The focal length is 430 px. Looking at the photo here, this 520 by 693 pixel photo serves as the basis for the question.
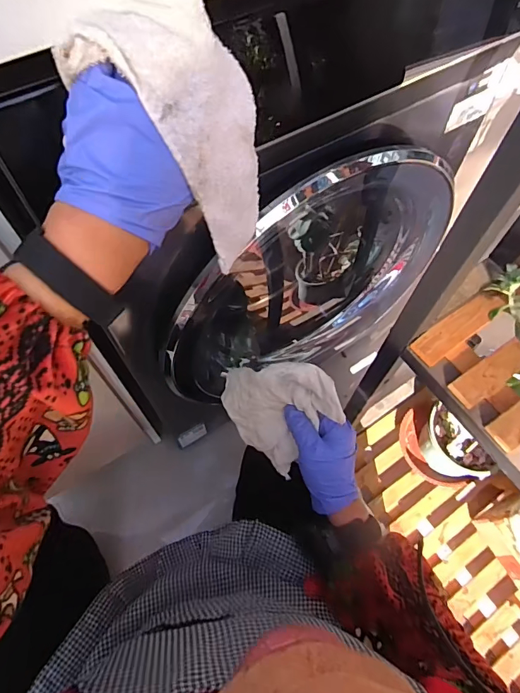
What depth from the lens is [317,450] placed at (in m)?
0.466

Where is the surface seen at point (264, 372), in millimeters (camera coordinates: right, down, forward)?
(4, 28, 462)

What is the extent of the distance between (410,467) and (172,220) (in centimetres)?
74.1

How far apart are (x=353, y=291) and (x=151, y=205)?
0.623 meters

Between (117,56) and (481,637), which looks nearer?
(117,56)

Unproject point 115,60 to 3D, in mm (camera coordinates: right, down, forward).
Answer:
(-84, -167, 252)

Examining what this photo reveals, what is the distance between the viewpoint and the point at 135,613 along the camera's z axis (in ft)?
1.690

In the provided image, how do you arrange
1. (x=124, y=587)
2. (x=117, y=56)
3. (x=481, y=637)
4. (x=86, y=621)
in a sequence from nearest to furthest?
(x=117, y=56) → (x=86, y=621) → (x=124, y=587) → (x=481, y=637)

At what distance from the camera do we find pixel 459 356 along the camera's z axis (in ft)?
1.438

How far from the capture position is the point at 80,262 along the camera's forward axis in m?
0.274

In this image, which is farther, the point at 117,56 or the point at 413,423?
the point at 413,423

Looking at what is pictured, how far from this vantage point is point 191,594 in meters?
0.536

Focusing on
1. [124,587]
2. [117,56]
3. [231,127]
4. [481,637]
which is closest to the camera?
[117,56]

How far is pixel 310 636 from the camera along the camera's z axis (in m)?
0.476

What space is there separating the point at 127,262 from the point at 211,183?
84 mm

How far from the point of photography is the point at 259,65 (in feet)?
1.916

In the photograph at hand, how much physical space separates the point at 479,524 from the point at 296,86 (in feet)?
2.603

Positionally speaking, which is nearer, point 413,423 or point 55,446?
point 55,446

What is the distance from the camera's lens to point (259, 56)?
22.81 inches

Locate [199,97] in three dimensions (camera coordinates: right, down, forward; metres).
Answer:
(-0.039, -0.163, 0.282)

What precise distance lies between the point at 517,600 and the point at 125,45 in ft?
3.170

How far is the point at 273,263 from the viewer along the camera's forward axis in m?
0.740

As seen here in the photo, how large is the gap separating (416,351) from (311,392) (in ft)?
0.389
